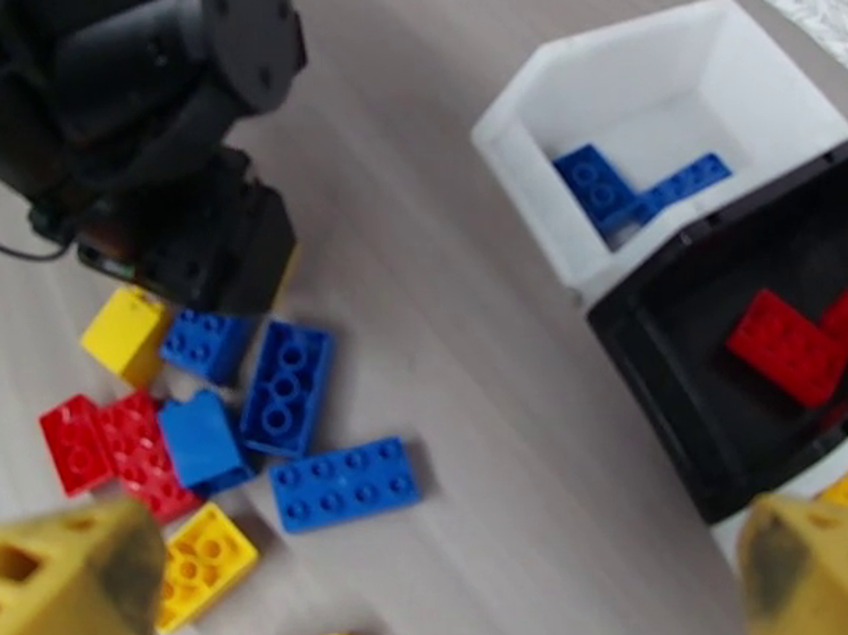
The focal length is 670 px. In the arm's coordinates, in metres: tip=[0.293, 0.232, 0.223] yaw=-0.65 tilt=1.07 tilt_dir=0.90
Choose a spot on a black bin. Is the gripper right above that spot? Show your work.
Black bin: pixel (845, 224)
Spot straight below the gripper: (454, 594)
Gap right in the image ≈ 0.228 m
Gap up in the image ≈ 0.176 m
Image right, in the arm's axes = (cos(yaw), sin(yaw)) = (cos(-0.65), sin(-0.65)) = (0.796, -0.605)
Image up, in the arm's axes = (-sin(yaw), cos(yaw)) = (0.605, 0.796)
Move = gap right × image right + gap up × image up = 0.228 × (0.796, -0.605) + 0.176 × (0.605, 0.796) = (0.288, 0.002) m
Goal = tip + move = (0.293, 0.232) + (0.288, 0.002) = (0.581, 0.234) m
Length of the move = √(0.288² + 0.002²) = 0.288 m
Lined up (within 0.02 m)? 0.288 ≥ 0.02, so no
